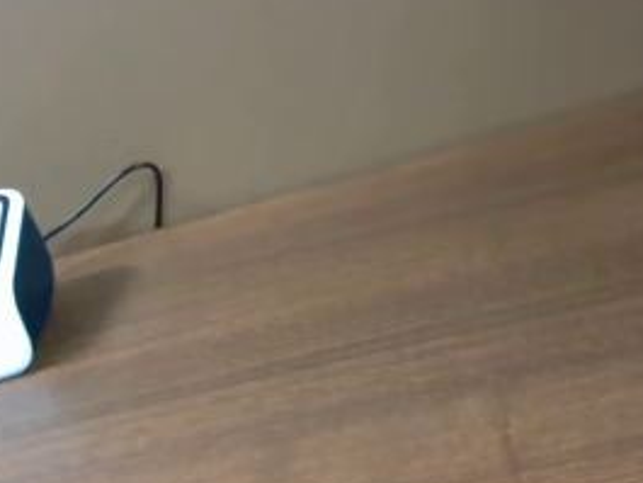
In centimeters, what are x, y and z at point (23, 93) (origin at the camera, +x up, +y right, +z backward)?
(11.5, -23.2, -59.7)

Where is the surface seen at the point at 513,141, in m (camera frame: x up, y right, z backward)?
(0.076, 0.145, -0.604)

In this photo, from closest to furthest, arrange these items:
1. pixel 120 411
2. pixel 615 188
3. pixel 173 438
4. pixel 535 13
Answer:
pixel 173 438 < pixel 120 411 < pixel 615 188 < pixel 535 13

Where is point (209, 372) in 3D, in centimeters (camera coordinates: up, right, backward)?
(-7.5, -6.4, -45.3)

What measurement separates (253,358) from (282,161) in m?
0.223

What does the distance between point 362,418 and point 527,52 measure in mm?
345

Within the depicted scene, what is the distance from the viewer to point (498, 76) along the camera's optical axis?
0.611 meters

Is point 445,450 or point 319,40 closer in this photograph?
point 445,450

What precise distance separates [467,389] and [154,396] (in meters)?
0.179

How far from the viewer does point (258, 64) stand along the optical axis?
596 mm

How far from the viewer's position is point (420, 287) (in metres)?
0.469

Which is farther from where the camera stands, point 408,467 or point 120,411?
point 120,411

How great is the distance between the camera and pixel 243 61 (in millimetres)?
595

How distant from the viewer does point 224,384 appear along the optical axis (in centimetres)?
44.0

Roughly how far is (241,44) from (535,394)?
349 millimetres

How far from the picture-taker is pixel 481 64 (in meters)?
0.605

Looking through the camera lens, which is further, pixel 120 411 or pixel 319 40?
pixel 319 40

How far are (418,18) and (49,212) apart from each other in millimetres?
336

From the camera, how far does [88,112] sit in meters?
0.608

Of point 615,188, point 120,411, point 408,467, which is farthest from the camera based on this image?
point 615,188

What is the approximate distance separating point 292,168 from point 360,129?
0.063 metres

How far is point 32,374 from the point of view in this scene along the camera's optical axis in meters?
0.504

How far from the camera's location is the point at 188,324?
1.668 feet
